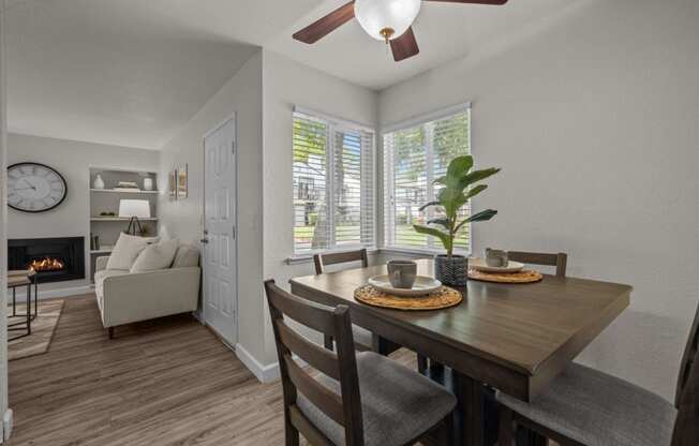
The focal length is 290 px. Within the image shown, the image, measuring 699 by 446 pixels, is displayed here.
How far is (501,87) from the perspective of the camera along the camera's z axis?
212 cm

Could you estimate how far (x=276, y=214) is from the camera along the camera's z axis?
223 centimetres

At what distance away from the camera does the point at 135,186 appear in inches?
203

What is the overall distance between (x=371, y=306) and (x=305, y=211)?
1.58 metres

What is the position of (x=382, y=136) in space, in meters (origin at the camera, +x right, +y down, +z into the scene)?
(0.33, -0.88, 3.01)

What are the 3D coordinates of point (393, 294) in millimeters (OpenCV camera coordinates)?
(166, 267, 1102)

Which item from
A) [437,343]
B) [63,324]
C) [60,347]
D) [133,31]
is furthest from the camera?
[63,324]

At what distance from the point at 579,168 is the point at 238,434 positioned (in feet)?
8.17

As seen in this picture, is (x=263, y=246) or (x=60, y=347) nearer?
(x=263, y=246)

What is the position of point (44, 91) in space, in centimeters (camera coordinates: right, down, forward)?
(-297, -128, 287)

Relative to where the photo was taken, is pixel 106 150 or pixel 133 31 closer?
pixel 133 31

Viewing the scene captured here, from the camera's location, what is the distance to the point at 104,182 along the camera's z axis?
5.09 m

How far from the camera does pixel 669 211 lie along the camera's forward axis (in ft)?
4.91

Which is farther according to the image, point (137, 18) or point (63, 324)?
point (63, 324)

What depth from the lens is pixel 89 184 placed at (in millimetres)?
4734

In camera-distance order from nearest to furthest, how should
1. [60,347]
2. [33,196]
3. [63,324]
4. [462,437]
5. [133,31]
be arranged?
[462,437], [133,31], [60,347], [63,324], [33,196]

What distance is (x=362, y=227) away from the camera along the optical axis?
2957 millimetres

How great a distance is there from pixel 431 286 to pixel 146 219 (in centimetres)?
567

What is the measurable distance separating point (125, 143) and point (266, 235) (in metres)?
4.23

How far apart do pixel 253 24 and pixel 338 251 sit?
1806 mm

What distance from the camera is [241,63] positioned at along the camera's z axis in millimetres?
2402

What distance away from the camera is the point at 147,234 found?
5.34 meters

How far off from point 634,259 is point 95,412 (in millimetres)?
3258
